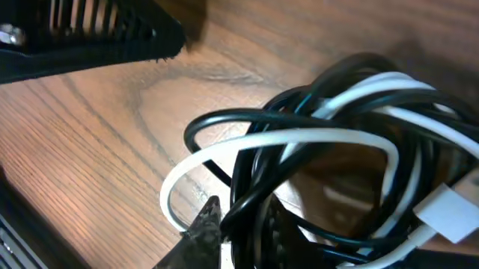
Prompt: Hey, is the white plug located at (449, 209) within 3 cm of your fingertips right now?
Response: No

